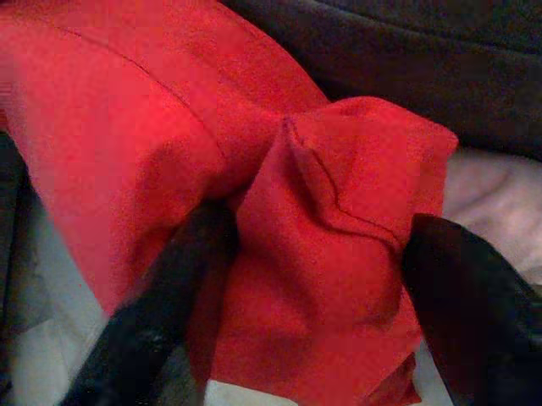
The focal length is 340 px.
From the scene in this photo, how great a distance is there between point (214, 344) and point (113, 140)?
0.188 ft

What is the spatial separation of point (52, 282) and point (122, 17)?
0.993 metres

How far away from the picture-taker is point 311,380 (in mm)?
99

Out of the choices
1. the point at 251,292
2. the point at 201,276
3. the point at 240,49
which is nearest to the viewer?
the point at 201,276

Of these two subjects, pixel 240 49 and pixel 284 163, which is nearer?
pixel 284 163

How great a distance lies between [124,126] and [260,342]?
0.222ft

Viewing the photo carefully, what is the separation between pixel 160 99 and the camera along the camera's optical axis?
0.090m

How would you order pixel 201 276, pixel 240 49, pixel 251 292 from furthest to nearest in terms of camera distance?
1. pixel 240 49
2. pixel 251 292
3. pixel 201 276

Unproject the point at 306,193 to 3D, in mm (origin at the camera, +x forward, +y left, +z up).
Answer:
(73, -8, 1)

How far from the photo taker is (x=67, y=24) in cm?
11.3

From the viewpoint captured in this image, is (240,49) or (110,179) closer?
(110,179)

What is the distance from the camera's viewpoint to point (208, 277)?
70 millimetres

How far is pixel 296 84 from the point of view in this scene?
0.138 m

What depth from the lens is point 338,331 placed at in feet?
0.286

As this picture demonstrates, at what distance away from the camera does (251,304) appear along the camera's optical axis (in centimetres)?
8.7

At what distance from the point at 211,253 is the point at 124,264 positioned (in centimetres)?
3.0

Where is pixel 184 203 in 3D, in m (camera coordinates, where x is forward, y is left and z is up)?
(0.087, 0.022, -0.002)

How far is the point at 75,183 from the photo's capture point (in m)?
0.098

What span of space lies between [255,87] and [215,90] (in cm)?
2.4

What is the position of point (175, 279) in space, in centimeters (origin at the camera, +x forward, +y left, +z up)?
(6.4, 1.8, -1.6)

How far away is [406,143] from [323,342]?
55 mm

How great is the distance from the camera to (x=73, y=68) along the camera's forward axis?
0.104 m

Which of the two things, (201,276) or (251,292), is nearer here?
(201,276)
